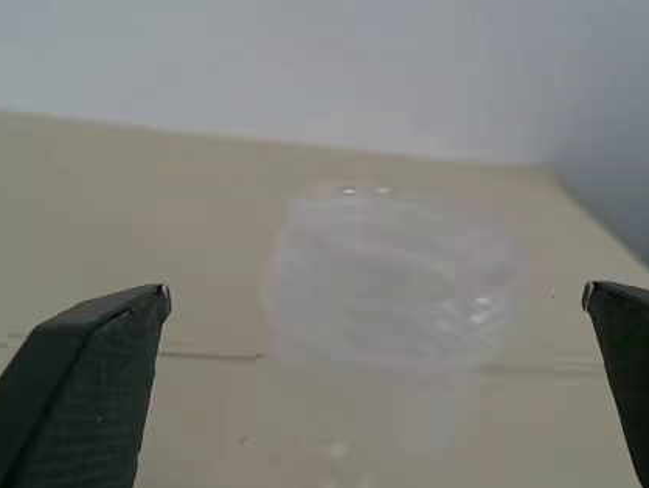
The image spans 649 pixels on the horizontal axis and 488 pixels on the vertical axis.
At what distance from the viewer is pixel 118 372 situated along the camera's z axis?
3.05 inches

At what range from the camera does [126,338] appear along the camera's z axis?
0.08m

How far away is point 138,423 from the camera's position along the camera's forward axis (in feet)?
0.28

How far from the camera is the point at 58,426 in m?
0.06

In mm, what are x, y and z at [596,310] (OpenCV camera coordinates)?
(45, 11, 98)

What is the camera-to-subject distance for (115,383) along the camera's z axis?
77 mm

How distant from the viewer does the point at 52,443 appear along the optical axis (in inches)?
2.43

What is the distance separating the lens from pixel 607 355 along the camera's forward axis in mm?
94

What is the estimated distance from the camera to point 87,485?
6.8 cm

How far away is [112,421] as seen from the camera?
7.5cm
